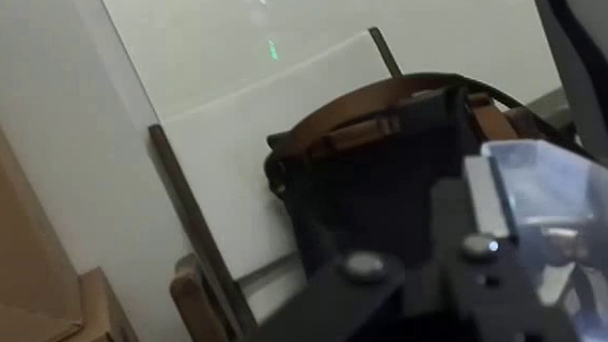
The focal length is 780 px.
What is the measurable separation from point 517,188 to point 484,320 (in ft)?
0.193

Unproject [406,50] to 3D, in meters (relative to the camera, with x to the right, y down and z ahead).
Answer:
(0.266, -0.312, 2.004)

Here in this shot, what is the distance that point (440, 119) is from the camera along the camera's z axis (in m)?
1.310

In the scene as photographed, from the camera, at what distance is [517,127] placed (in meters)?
1.237

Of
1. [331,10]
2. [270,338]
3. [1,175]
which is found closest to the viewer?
[270,338]

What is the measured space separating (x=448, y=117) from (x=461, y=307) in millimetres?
1220

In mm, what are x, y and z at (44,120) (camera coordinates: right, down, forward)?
(-350, -71, 1124)

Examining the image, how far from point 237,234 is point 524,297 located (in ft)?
4.772

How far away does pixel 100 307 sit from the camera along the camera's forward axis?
1.091 meters

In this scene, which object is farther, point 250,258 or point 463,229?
point 250,258

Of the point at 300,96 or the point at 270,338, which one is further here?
the point at 300,96

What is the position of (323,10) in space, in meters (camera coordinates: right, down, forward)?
(0.049, -0.402, 1.946)

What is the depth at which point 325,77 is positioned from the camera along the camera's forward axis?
1671mm

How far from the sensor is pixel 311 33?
1.935 meters

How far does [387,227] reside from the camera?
137.3 cm

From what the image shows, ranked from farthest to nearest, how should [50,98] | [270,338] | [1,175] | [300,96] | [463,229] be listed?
1. [300,96]
2. [50,98]
3. [1,175]
4. [463,229]
5. [270,338]

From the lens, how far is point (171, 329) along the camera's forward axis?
1229 mm

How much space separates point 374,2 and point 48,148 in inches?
42.31

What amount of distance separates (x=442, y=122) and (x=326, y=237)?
299mm

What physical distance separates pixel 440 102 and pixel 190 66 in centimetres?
74.8

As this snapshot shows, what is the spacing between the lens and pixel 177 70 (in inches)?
72.74

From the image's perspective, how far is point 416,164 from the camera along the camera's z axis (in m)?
1.341

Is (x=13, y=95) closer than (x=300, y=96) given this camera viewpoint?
Yes
